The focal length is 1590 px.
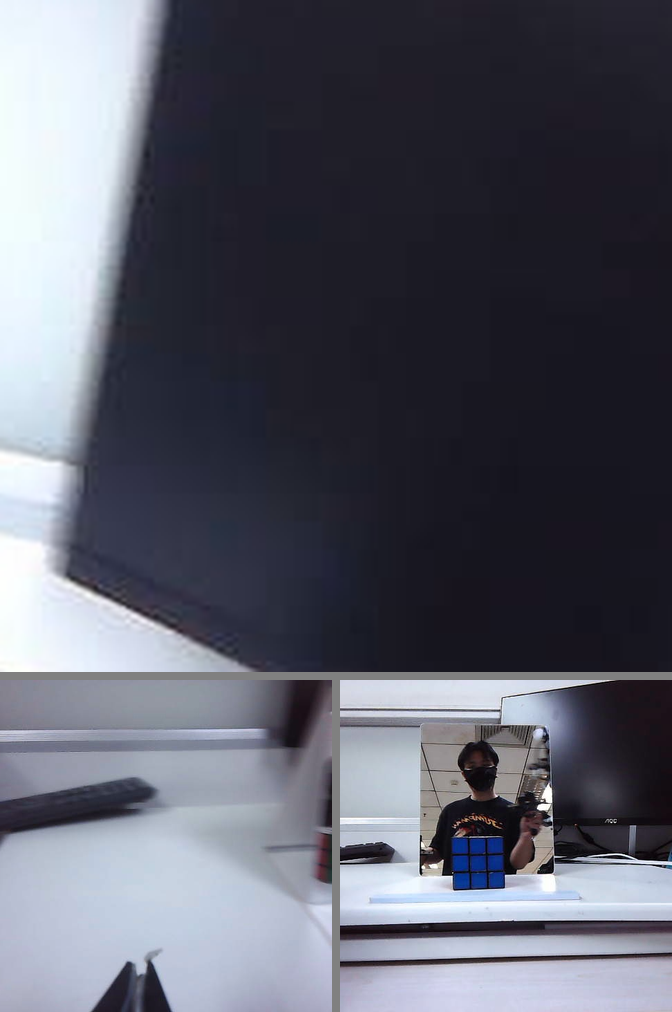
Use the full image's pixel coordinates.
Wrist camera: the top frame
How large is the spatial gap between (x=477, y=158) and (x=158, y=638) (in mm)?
275

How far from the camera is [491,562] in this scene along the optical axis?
0.526 meters

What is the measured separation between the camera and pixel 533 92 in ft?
1.609

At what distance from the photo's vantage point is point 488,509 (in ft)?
1.716

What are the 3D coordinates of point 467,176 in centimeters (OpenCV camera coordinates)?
(4.2, -5.1, 50.7)

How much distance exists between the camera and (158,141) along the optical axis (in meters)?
0.576

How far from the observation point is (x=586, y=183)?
1.589ft

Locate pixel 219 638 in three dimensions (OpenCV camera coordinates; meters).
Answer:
(-0.044, 0.114, 0.601)

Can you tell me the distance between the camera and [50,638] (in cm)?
68.9

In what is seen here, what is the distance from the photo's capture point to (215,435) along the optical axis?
1.916 feet

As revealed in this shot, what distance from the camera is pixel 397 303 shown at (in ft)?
1.738

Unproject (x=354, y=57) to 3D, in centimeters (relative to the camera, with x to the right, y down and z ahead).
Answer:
(0.7, -9.0, 52.4)

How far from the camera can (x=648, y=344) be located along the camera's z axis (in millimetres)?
480
